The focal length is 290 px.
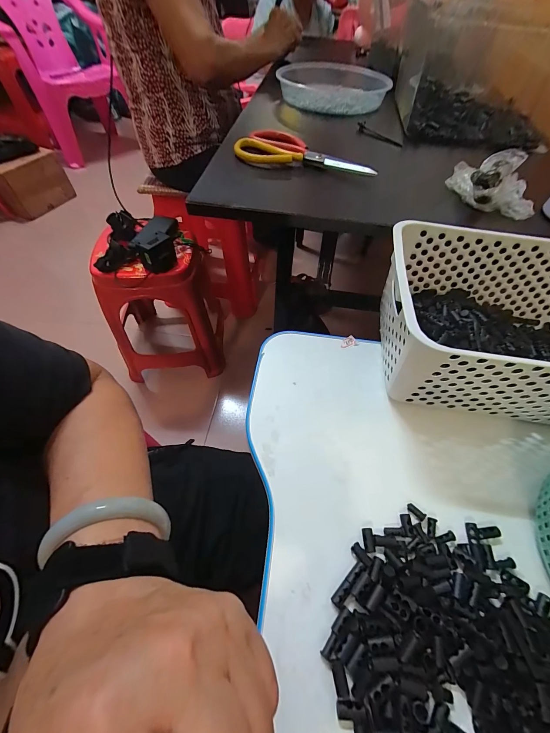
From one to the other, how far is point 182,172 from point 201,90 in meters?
0.189

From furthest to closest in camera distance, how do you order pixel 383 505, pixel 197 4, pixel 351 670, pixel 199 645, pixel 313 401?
pixel 197 4 > pixel 313 401 > pixel 383 505 > pixel 351 670 > pixel 199 645

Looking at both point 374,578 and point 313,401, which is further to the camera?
point 313,401

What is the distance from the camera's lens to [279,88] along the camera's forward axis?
2.124 ft

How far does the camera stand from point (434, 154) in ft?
1.768

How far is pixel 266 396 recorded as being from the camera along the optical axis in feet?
1.086

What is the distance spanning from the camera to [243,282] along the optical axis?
4.428ft

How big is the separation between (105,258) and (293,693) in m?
0.852

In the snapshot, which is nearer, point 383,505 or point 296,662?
point 296,662

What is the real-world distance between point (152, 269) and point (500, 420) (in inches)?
30.03

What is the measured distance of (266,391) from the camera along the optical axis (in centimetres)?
33.4

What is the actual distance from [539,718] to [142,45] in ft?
3.835

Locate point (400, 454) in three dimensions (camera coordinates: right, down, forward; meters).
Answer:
(0.130, 0.091, 0.296)

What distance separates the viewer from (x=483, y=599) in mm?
222

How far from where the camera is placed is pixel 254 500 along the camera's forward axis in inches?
15.45

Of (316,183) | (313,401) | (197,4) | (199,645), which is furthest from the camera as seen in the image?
(197,4)

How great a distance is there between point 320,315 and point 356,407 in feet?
1.145

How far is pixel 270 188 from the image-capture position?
1.414 feet

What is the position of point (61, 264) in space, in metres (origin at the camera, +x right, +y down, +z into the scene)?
(-1.301, -0.625, 1.832)

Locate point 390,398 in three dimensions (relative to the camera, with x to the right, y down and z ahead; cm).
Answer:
(13.3, 3.7, 32.8)

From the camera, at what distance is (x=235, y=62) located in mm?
691

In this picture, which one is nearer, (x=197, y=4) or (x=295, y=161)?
(x=295, y=161)
